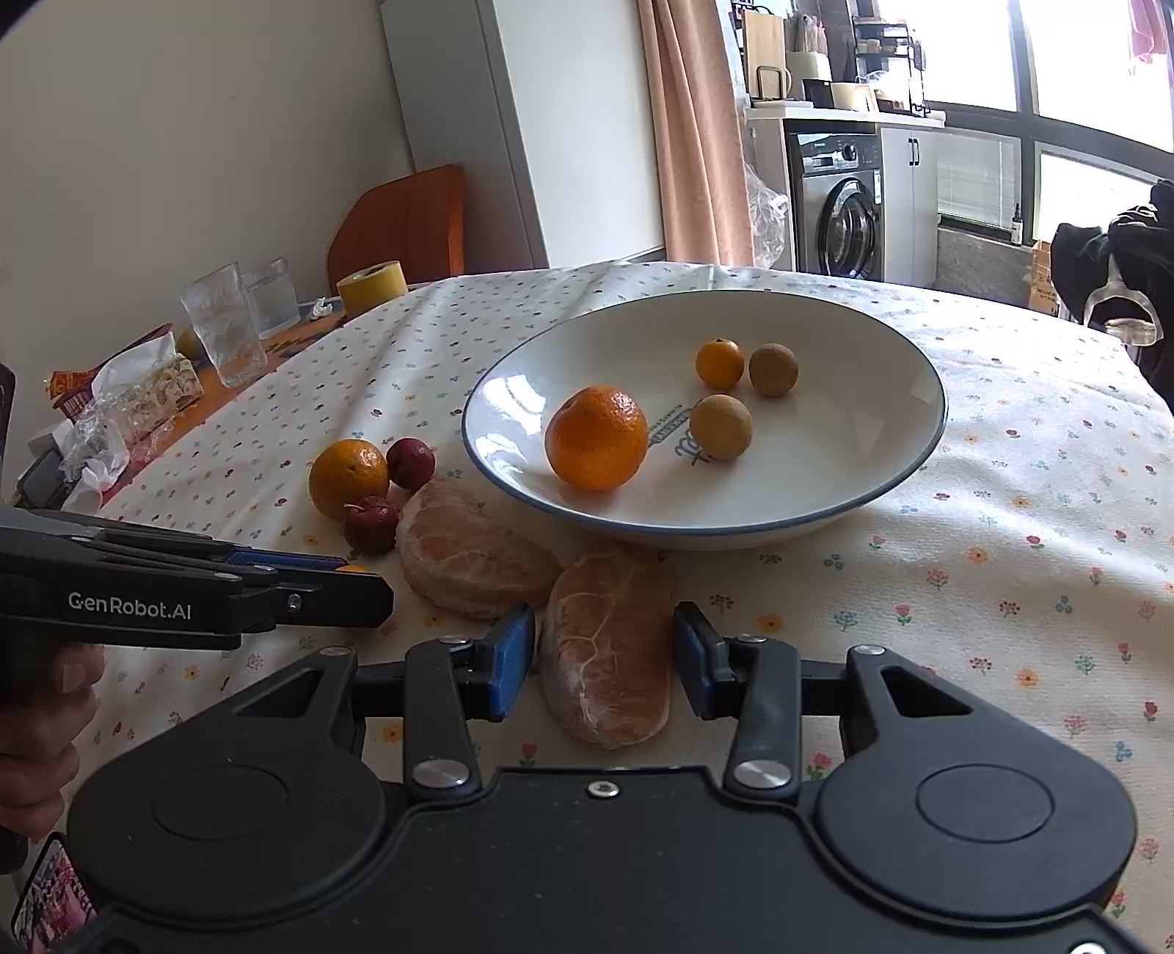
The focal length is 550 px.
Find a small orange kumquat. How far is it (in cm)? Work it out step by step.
Pixel: (720, 364)
Opposite edges: (694, 361), (744, 369)
Apparent size = √((744 - 694)² + (369 - 361)²) = 51 px
True size ≈ 2.6 cm
Depth = focal length · true size / apparent size = 550 · 2.6 / 51 = 28.0 cm
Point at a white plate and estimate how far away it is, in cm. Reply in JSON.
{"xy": [905, 466], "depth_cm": 15.4}
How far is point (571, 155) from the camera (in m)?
0.956
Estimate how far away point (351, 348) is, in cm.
46.3
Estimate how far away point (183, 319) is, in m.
0.980
